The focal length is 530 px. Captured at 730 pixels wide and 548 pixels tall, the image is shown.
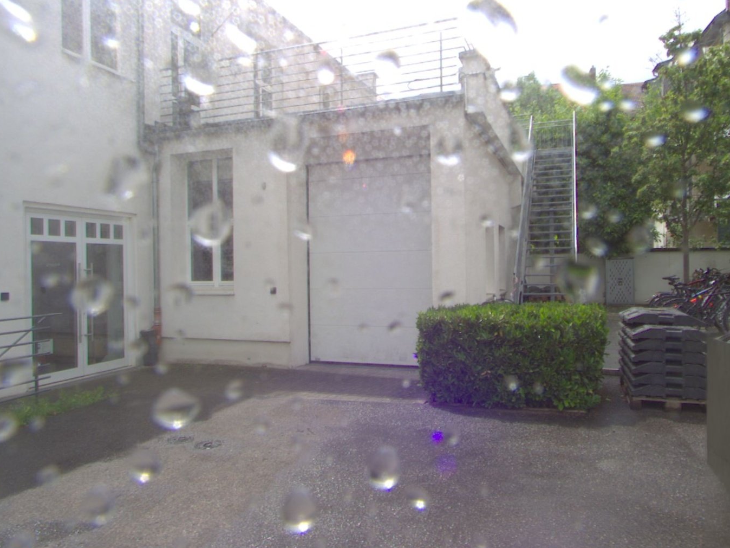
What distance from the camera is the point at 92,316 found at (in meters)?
8.60

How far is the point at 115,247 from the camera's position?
991 centimetres

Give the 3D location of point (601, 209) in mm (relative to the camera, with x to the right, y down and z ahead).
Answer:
(7608, -1986, 16754)

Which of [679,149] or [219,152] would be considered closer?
[219,152]

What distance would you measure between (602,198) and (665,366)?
12.9 metres

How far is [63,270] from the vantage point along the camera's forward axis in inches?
417

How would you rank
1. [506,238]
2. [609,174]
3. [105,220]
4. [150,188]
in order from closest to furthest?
[105,220]
[150,188]
[506,238]
[609,174]

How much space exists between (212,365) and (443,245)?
4476 millimetres

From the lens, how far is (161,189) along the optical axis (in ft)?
32.1

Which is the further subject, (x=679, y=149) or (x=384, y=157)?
(x=679, y=149)

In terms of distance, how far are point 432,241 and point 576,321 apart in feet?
11.5

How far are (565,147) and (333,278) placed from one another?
11.9 meters

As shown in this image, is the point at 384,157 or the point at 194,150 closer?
the point at 384,157

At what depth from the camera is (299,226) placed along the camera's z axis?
30.2ft

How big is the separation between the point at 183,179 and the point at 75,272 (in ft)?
8.21

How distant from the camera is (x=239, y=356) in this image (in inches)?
365

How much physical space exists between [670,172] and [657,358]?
7.87 meters

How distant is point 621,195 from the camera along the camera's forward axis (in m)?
16.8

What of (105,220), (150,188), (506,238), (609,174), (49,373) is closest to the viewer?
(49,373)

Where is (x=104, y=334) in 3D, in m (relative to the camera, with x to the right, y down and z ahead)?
(-4.91, 1.10, 10.27)

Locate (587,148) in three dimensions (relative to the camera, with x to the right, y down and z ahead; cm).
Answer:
(742, -401, 1740)

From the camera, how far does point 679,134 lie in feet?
40.4

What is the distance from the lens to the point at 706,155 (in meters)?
12.6
